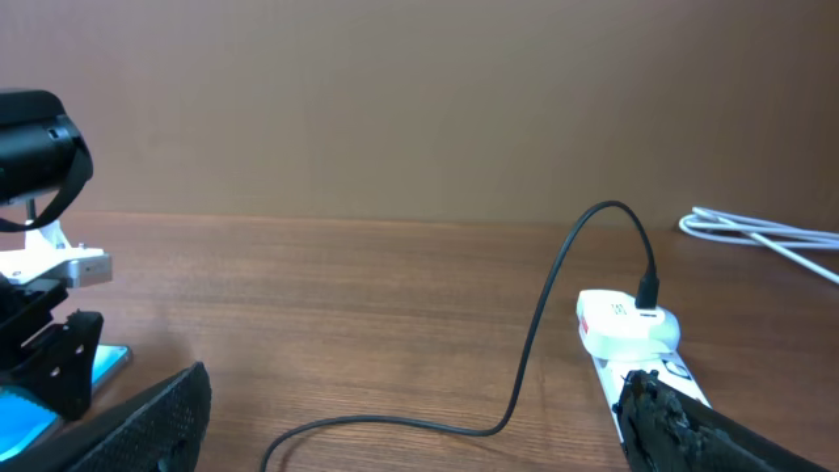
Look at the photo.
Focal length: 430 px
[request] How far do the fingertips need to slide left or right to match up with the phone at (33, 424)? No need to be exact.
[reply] 11 in to the left
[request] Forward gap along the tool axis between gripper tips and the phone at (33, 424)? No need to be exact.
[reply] about 6 in
